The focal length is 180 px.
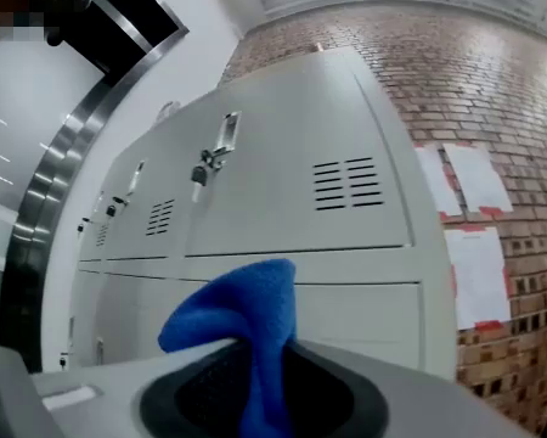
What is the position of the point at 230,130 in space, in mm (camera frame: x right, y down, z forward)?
(-75, -159, 315)

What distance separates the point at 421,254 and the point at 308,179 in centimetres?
13.8

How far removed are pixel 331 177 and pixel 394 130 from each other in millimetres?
105

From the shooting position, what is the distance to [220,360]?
67 millimetres

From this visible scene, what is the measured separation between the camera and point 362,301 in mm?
136

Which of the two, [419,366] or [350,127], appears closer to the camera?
[419,366]

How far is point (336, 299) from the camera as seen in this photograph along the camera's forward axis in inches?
5.69

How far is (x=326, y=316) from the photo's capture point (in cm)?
14.1

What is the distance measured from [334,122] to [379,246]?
0.18m

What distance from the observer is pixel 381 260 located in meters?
0.14

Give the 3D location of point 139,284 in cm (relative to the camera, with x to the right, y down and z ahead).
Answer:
(-22.4, 10.2, 25.0)

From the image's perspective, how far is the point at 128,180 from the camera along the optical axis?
43.6cm

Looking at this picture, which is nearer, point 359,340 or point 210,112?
point 359,340

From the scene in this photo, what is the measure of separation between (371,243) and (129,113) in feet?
3.61

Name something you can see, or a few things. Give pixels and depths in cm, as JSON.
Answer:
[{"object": "blue cloth", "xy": [269, 358], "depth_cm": 8.5}, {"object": "lockers", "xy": [278, 217], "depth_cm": 20.2}]

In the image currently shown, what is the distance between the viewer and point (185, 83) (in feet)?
3.36

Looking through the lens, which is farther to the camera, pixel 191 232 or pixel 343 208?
pixel 191 232

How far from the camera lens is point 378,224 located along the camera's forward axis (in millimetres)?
159
